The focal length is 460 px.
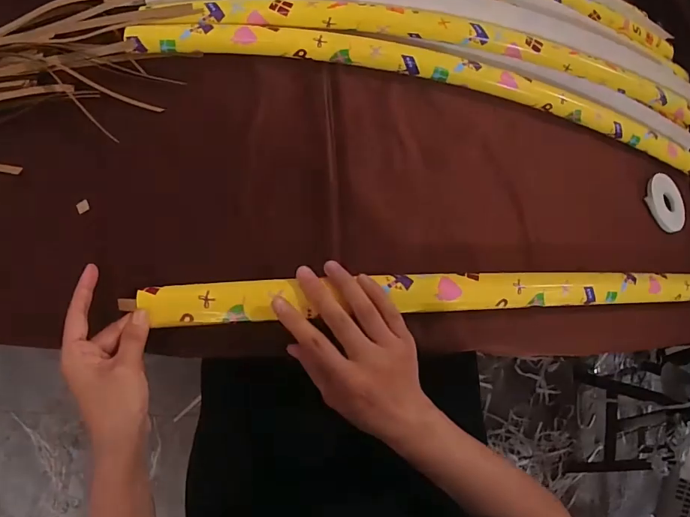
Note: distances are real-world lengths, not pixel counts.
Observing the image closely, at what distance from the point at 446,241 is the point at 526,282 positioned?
0.082 meters

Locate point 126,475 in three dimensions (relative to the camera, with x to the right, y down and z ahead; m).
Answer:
(-0.155, 0.159, 0.282)

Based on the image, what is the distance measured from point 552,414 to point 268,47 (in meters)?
1.226

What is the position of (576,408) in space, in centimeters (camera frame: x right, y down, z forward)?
(73.4, 39.9, 122.6)

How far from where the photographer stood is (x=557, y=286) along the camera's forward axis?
0.391 meters

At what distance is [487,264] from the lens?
412 millimetres

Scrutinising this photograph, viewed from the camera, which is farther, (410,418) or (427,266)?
(427,266)

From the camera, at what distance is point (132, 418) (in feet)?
0.933

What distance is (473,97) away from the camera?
467 mm

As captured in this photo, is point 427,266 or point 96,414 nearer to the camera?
point 96,414

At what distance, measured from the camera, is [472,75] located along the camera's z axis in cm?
42.7

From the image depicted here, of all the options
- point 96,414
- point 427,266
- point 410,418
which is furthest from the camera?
point 427,266

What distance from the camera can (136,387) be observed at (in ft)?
0.946

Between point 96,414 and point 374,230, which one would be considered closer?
point 96,414

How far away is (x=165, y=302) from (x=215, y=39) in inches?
10.04

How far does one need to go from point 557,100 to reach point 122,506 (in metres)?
0.563

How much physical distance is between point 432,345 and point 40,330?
0.346 m

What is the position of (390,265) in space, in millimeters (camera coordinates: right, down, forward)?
(39, 5, 393)

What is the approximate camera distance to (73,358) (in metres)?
0.279

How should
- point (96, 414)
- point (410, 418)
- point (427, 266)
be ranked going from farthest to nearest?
point (427, 266)
point (410, 418)
point (96, 414)

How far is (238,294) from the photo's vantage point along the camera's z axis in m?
0.343

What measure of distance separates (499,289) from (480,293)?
0.065 feet

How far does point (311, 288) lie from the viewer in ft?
1.130
